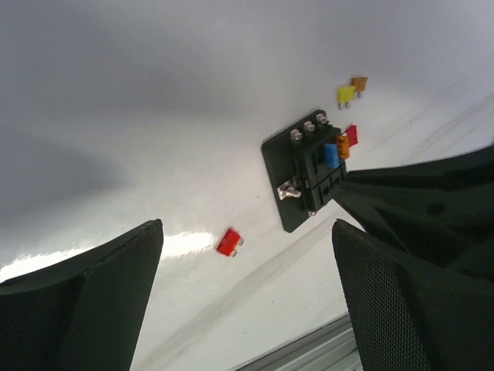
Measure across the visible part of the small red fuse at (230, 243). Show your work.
True size ≈ 1.9 cm
Endpoints: (224, 254), (237, 232)
Size in the image = √((237 - 224)² + (254 - 232)²) = 26 px
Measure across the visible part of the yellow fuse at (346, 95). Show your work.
True size ≈ 1.8 cm
Endpoints: (346, 86), (346, 107)
Size in the image = 107 - 86 = 21 px
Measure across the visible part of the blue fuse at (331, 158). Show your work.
True size ≈ 1.9 cm
Endpoints: (330, 144), (333, 168)
Size in the image = √((333 - 330)² + (168 - 144)²) = 24 px
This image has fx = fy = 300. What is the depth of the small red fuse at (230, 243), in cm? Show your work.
Depth = focal length · true size / size in the image = 300 · 1.9 / 26 = 21.9 cm
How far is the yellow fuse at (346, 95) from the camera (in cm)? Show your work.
Depth = focal length · true size / size in the image = 300 · 1.8 / 21 = 25.7 cm
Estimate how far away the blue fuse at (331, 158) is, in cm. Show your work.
Depth = focal length · true size / size in the image = 300 · 1.9 / 24 = 23.8 cm
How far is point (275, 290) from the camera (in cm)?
27.9
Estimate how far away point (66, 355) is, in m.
0.07
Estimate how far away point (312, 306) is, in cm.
32.6
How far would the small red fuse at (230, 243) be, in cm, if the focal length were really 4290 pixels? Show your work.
Depth = focal length · true size / size in the image = 4290 · 1.9 / 26 = 313.5 cm
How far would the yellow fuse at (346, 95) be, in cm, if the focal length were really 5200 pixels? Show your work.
Depth = focal length · true size / size in the image = 5200 · 1.8 / 21 = 445.7 cm
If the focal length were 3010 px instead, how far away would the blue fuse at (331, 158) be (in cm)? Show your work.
Depth = focal length · true size / size in the image = 3010 · 1.9 / 24 = 238.3 cm
